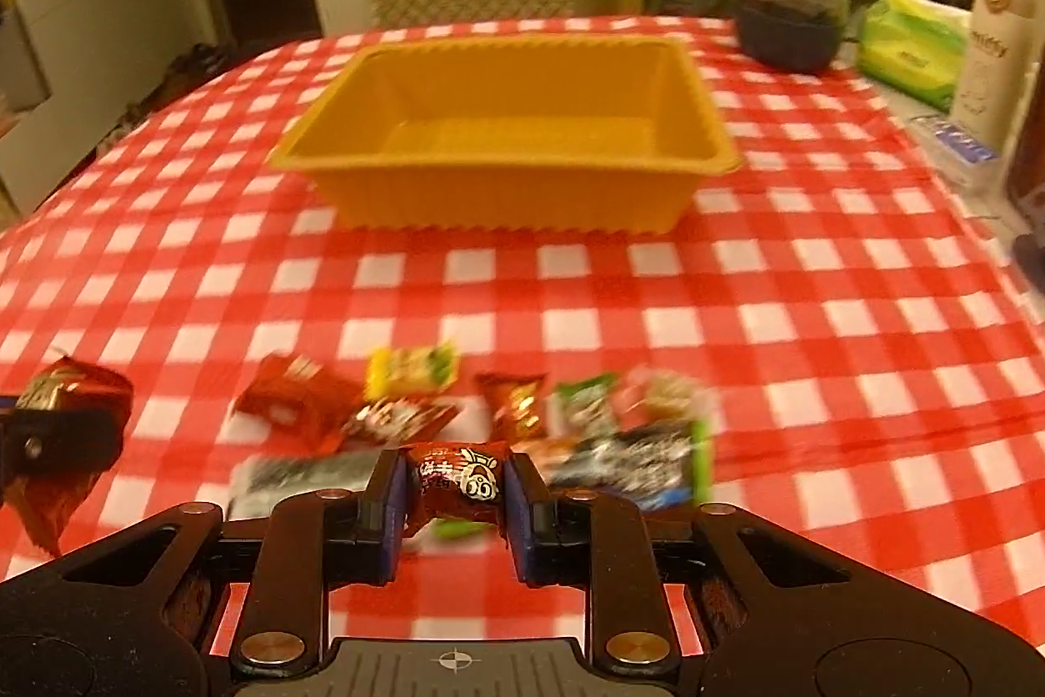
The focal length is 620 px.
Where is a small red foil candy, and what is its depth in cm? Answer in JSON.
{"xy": [453, 477], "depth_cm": 12.5}
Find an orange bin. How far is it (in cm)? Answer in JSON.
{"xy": [527, 131], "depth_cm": 47.7}
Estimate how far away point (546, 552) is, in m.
0.091
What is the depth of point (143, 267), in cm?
41.2
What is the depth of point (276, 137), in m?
0.534
